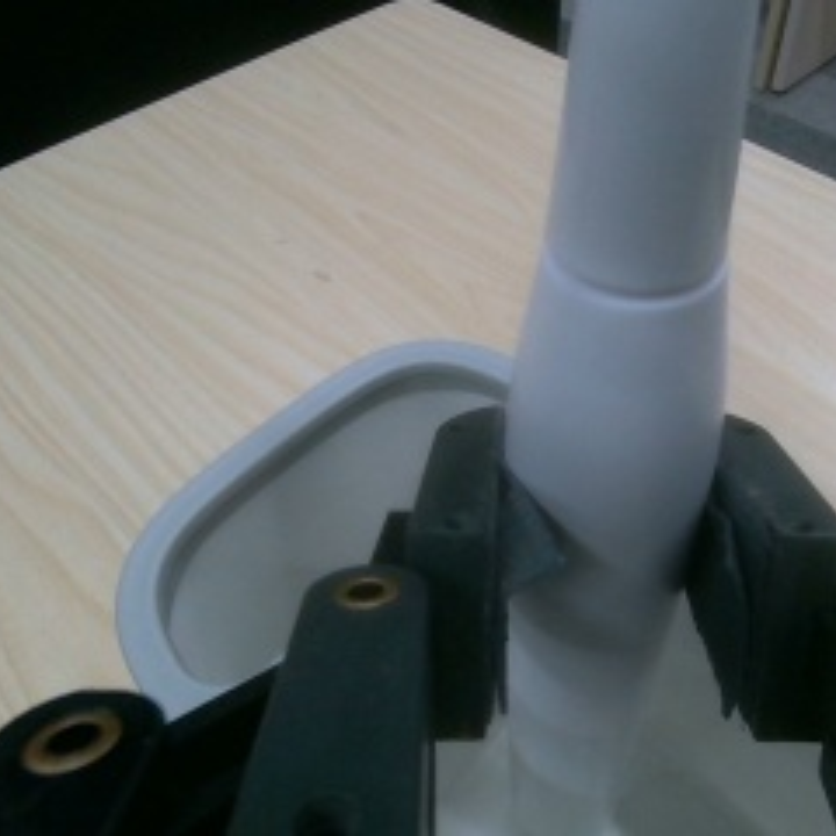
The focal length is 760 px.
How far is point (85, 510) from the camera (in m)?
0.250
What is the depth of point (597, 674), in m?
0.105
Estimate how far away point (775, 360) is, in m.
0.280
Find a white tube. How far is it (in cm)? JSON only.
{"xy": [614, 405], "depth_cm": 8.1}
